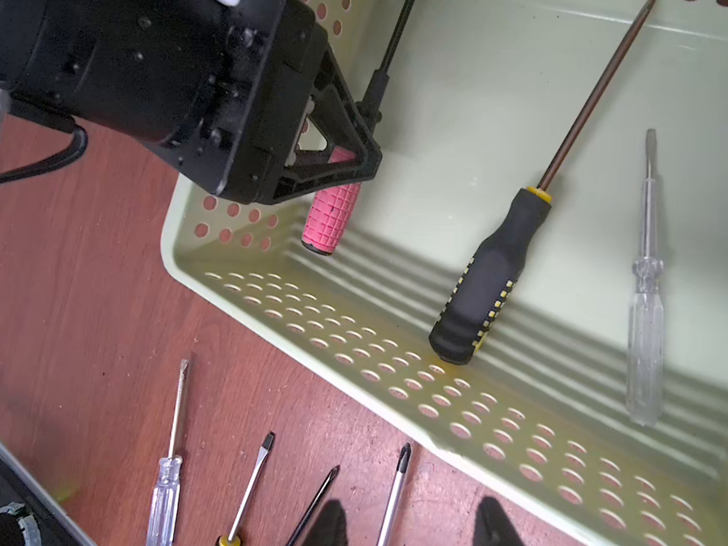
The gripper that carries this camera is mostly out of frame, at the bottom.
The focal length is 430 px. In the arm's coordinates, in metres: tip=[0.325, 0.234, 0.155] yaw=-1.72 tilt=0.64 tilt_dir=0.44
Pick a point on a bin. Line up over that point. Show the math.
Bin: pixel (483, 429)
Spot straight below the gripper: (503, 425)
Offset right in the image ≈ -0.007 m
Offset up in the image ≈ -0.001 m
Image right, in the arm's axes = (cos(yaw), sin(yaw)) = (cos(-1.72), sin(-1.72)) = (-0.149, -0.989)
Image up, in the arm's axes = (-sin(yaw), cos(yaw)) = (0.989, -0.149)
Move = offset right · image right + offset up · image up = -0.007 · (-0.149, -0.989) + (-0.001) · (0.989, -0.149) = (0.000, 0.007) m
Goal = tip + move = (0.325, 0.234) + (0.000, 0.007) = (0.325, 0.241) m
Length of the move = √(0.000² + 0.007²) = 0.007 m
Lined up before the move (within 0.02 m)? 0.007 < 0.02, so yes
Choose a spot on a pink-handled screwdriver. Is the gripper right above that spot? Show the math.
Pink-handled screwdriver: pixel (332, 216)
Spot straight below the gripper: (503, 425)
Offset right in the image ≈ -0.102 m
Offset up in the image ≈ 0.095 m
Image right, in the arm's axes = (cos(yaw), sin(yaw)) = (cos(-1.72), sin(-1.72)) = (-0.149, -0.989)
Image up, in the arm's axes = (-sin(yaw), cos(yaw)) = (0.989, -0.149)
Move = offset right · image right + offset up · image up = -0.102 · (-0.149, -0.989) + 0.095 · (0.989, -0.149) = (0.109, 0.087) m
Goal = tip + move = (0.325, 0.234) + (0.109, 0.087) = (0.434, 0.321) m
Length of the move = √(0.109² + 0.087²) = 0.139 m
Lined up (within 0.02 m)? 0.139 ≥ 0.02, so no
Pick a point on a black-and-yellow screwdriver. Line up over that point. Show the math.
Black-and-yellow screwdriver: pixel (483, 283)
Spot straight below the gripper: (503, 425)
Offset right in the image ≈ -0.014 m
Offset up in the image ≈ 0.059 m
Image right, in the arm's axes = (cos(yaw), sin(yaw)) = (cos(-1.72), sin(-1.72)) = (-0.149, -0.989)
Image up, in the arm's axes = (-sin(yaw), cos(yaw)) = (0.989, -0.149)
Move = offset right · image right + offset up · image up = -0.014 · (-0.149, -0.989) + 0.059 · (0.989, -0.149) = (0.060, 0.005) m
Goal = tip + move = (0.325, 0.234) + (0.060, 0.005) = (0.385, 0.239) m
Length of the move = √(0.060² + 0.005²) = 0.060 m
Lined up before the move (within 0.02 m)? 0.060 ≥ 0.02, so no
